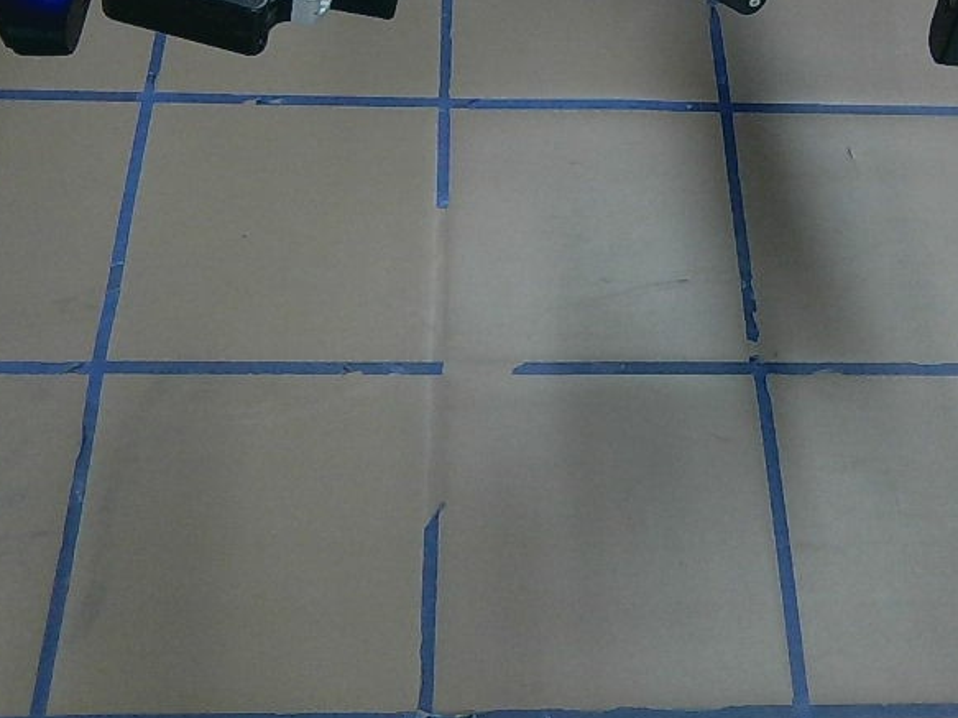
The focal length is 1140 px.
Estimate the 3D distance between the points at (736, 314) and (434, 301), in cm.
23.3
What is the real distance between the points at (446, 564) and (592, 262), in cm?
25.7
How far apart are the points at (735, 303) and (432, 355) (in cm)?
23.7
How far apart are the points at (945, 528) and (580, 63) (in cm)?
47.0
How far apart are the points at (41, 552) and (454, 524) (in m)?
0.278
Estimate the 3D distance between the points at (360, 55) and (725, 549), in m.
0.504
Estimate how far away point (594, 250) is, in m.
0.905
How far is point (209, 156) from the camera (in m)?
0.935
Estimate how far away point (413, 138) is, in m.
0.949
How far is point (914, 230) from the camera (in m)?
0.931
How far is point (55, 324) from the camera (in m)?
0.856
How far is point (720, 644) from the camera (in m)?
0.764
